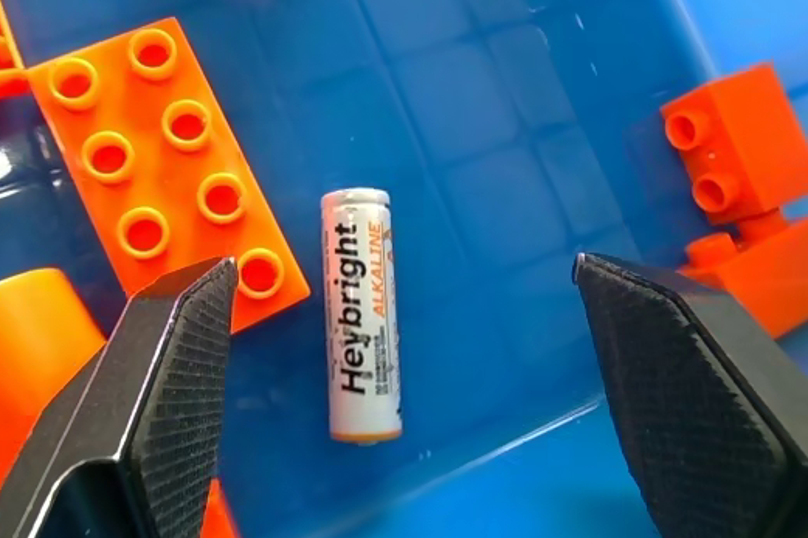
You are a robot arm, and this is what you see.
Measured from the camera, what are the coordinates of the battery along x right, y down, z forward? Please use mm. (9, 14, 120)
